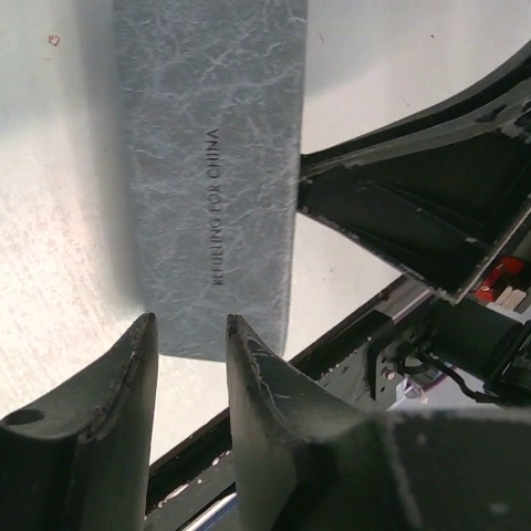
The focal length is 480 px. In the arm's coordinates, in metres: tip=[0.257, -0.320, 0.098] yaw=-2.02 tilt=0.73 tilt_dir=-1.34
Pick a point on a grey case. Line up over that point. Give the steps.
Grey case: pixel (211, 52)
Going straight down, the gripper lands at: (79, 237)
Gap right in the picture ≈ 0.037 m
Gap up in the picture ≈ 0.077 m
Picture right, in the arm's axes = (cos(yaw), sin(yaw)) = (cos(-2.02), sin(-2.02)) = (-0.434, -0.901)
Picture up, in the arm's axes = (-sin(yaw), cos(yaw)) = (0.901, -0.434)
Move = gap right · picture right + gap up · picture up = 0.037 · (-0.434, -0.901) + 0.077 · (0.901, -0.434) = (0.053, -0.067) m
Target = tip + move = (0.257, -0.320) + (0.053, -0.067) = (0.310, -0.387) m
Distance to move = √(0.053² + (-0.067)²) = 0.085 m
Lined up before moving (within 0.02 m)? 0.085 ≥ 0.02, so no
